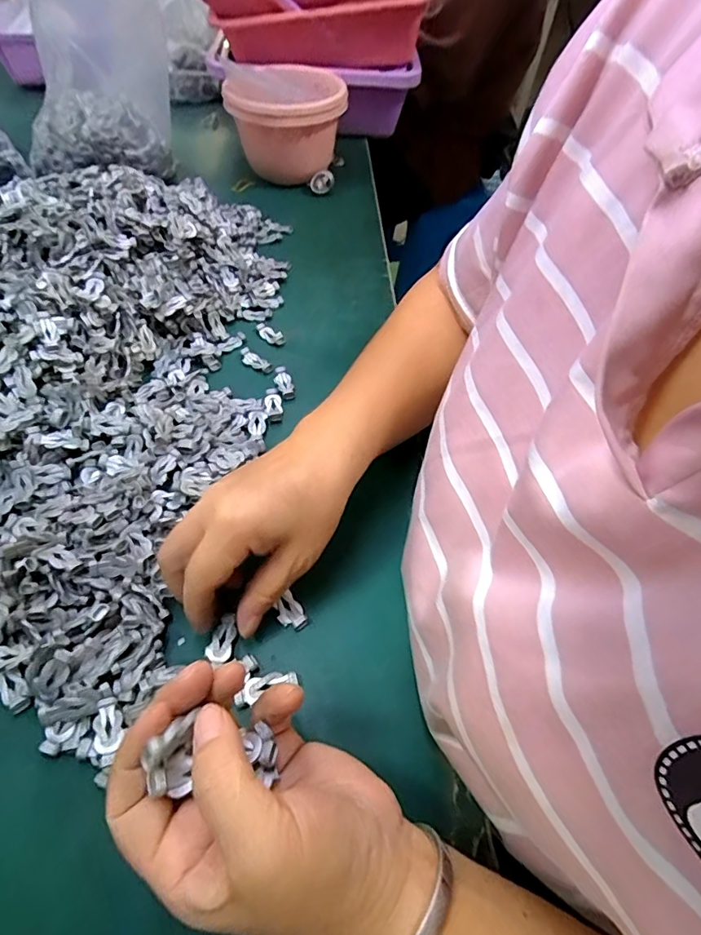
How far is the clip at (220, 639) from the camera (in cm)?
28.7
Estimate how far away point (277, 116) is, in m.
0.561
